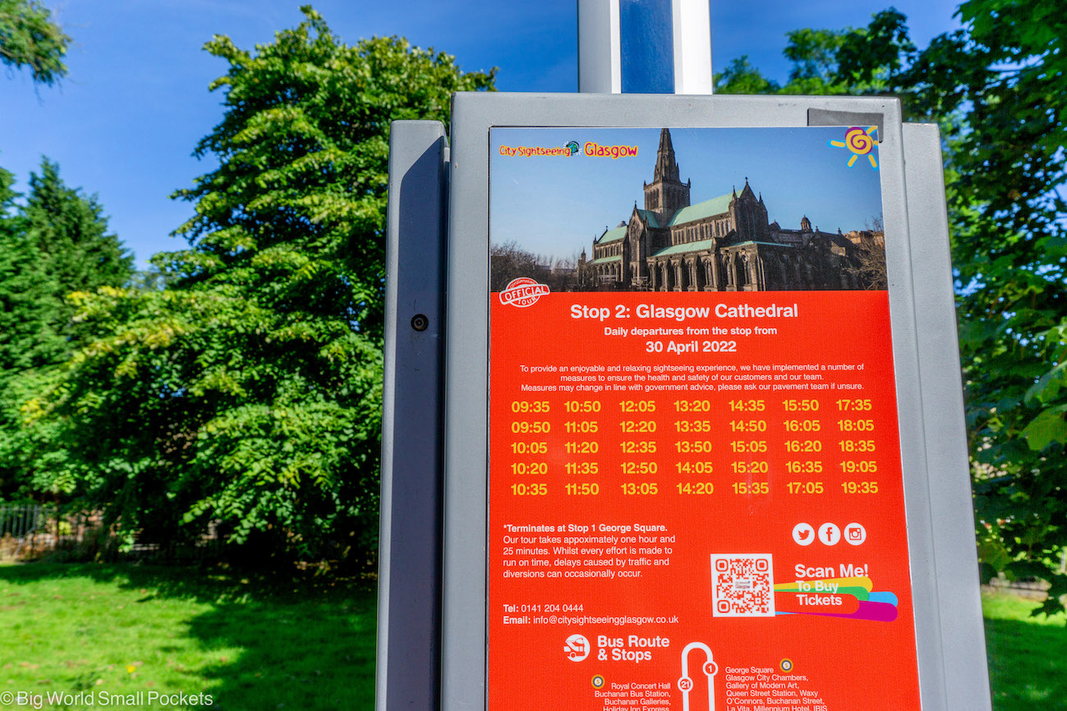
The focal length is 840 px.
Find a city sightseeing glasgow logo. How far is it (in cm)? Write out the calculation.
Pixel: (569, 150)
Opposite edges: (498, 150), (636, 150)
Span in the image = 636 - 498 = 138 px
Real span ≈ 14.5 cm
Depth = focal length · real span / span in the image = 840 · 14.5 / 138 = 88.3 cm
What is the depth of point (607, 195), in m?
0.870
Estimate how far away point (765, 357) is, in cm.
84.9
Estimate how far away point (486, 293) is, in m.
0.864
